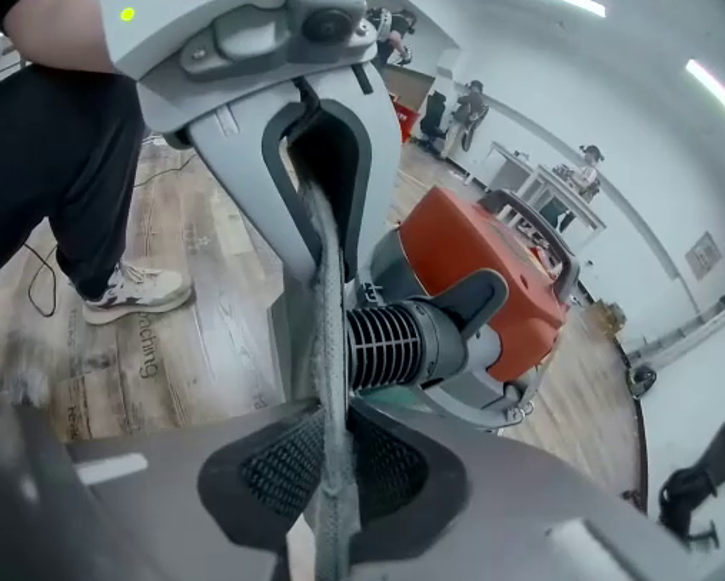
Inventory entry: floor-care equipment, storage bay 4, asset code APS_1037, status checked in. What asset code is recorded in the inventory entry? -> The recorded asset code is APS_1037.
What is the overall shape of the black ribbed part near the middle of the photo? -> It is roughly cylindrical.
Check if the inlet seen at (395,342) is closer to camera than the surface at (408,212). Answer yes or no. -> yes
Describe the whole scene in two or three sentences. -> A gripper holds a thin grey fabric-like item edge-on between its jaws, next to an orange and grey machine with a black ribbed part. The room has a wood-look floor and white walls, and someone in dark trousers and light sneakers stands close by. Other people and a white table can be seen in the background.
